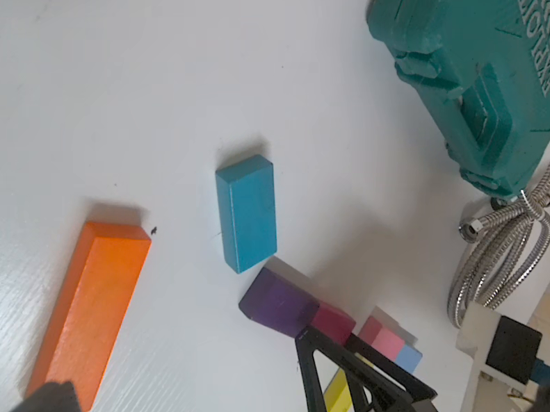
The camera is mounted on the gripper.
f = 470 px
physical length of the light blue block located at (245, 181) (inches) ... 2.4
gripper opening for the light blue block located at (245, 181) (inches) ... 1.3
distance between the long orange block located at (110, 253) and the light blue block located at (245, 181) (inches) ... 2.9
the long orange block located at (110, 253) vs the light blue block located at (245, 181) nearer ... long orange block
